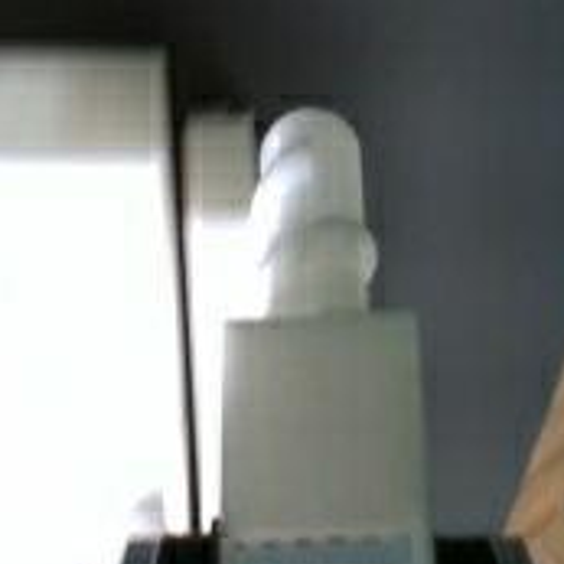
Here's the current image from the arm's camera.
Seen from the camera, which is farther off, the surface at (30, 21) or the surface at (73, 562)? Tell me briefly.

The surface at (73, 562), by depth.

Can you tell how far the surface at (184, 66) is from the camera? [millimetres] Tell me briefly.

156mm.

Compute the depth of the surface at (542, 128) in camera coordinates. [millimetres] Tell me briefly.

183mm or so.

